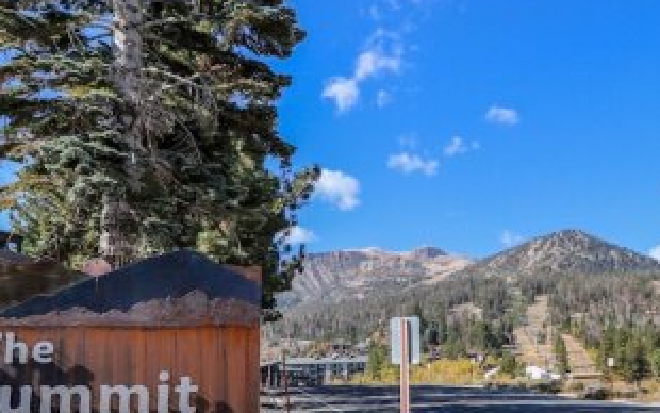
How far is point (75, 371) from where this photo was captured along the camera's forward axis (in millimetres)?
4912

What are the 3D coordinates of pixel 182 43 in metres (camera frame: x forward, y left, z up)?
(12.91, 2.45, 2.68)

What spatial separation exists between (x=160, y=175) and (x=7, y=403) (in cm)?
731

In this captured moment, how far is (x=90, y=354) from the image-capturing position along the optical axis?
493cm

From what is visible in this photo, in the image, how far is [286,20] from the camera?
11.8 metres

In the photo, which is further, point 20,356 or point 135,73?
point 135,73

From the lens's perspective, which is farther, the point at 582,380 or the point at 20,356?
the point at 582,380

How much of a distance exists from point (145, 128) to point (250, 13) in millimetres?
2369

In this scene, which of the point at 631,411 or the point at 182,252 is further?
the point at 631,411

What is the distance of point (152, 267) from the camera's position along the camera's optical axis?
5189 mm

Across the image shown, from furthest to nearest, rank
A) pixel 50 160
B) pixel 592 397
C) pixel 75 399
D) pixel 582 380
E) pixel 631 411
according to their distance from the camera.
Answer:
1. pixel 582 380
2. pixel 592 397
3. pixel 631 411
4. pixel 50 160
5. pixel 75 399

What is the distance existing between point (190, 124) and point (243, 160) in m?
9.27

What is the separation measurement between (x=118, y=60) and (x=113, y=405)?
25.9ft

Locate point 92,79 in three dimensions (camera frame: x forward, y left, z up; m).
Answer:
(11.31, 3.44, 1.82)

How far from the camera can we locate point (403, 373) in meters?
8.71

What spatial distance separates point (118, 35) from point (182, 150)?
81.8 inches

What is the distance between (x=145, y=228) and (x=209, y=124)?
233cm

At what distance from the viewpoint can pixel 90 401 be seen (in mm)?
4888

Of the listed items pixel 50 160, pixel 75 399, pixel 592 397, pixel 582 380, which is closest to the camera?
pixel 75 399

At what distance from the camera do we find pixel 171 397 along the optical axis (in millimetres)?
4915

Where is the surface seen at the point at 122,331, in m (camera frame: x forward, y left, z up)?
(4.95, 1.36, -0.82)

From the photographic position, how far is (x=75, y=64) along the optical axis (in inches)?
432

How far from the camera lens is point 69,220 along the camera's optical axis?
12139 millimetres
